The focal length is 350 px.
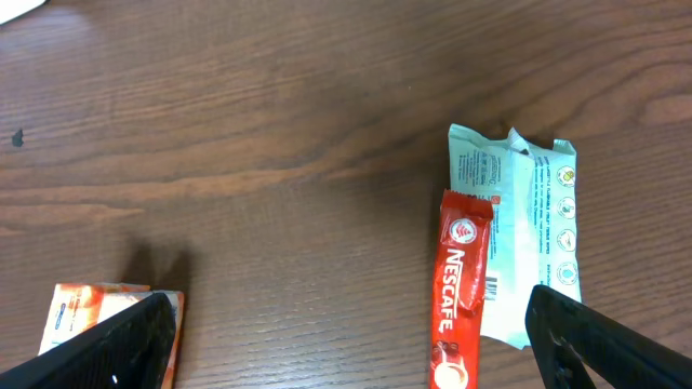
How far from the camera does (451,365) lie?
0.641 feet

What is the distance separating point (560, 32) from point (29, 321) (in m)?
0.45

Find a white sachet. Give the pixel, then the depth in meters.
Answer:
(530,228), 0.205 meters

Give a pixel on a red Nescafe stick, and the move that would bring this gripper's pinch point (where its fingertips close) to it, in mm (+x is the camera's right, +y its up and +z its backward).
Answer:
(460, 292), offset (67, -22, -104)

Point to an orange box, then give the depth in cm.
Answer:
[78,310], 19.8 cm

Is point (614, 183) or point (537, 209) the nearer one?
point (537, 209)

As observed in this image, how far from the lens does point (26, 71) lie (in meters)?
0.31

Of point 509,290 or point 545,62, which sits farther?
point 545,62

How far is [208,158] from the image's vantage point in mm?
268

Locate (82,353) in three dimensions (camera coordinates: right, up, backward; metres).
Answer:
(-0.048, -0.030, -0.065)

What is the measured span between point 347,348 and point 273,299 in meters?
0.06

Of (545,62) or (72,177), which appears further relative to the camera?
(72,177)

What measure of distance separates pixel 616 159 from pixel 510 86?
85mm

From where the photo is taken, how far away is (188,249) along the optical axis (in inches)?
9.95

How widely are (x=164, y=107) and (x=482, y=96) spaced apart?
0.25 meters

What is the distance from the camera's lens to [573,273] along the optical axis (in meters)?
0.20

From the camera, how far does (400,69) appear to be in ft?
0.88

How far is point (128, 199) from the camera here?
0.879ft

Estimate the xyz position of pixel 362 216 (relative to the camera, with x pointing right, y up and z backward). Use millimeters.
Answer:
(14, -16, -244)

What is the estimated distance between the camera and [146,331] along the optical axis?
0.08 metres
